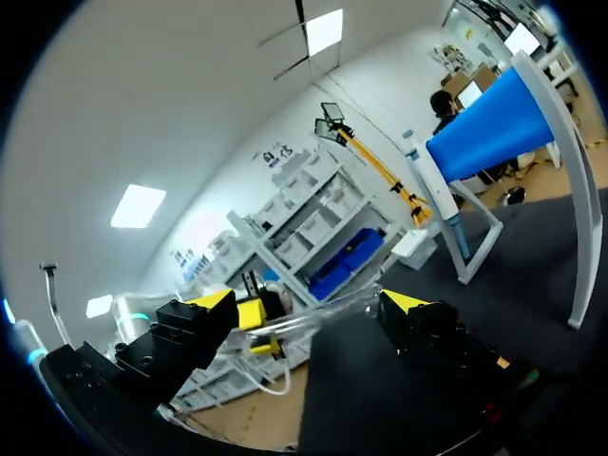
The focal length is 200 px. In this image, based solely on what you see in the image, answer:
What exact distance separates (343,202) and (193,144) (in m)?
1.74

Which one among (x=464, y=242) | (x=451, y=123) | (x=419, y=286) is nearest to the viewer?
(x=451, y=123)

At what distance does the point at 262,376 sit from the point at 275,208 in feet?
7.37

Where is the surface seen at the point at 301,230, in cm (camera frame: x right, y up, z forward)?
(-6.0, -7.9, 189.1)

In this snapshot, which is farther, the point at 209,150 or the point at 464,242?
the point at 209,150

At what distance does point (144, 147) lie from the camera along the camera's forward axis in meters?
1.30

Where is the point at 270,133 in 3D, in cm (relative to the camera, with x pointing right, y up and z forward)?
(-50.7, 119.1, 248.5)

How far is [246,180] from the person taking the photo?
249.0cm

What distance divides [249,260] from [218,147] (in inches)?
57.34

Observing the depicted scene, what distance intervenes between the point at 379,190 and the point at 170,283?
337.2cm

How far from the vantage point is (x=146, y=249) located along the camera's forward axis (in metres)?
2.39

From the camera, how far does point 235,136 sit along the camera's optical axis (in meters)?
2.30

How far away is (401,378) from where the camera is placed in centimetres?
24.0

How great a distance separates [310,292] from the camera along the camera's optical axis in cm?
181.4

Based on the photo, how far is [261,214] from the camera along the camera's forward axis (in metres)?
2.02

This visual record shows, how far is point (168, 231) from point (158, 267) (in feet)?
2.25

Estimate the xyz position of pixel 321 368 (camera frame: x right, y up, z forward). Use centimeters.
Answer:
(3.8, -41.3, 45.6)

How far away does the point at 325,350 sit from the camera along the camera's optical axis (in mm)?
539

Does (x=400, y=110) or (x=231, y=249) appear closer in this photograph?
(x=231, y=249)

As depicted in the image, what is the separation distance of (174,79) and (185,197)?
1741 mm

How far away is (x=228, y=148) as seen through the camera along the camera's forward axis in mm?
2397

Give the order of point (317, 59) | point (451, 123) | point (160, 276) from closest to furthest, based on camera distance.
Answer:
1. point (451, 123)
2. point (317, 59)
3. point (160, 276)

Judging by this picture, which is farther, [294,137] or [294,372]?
[294,137]
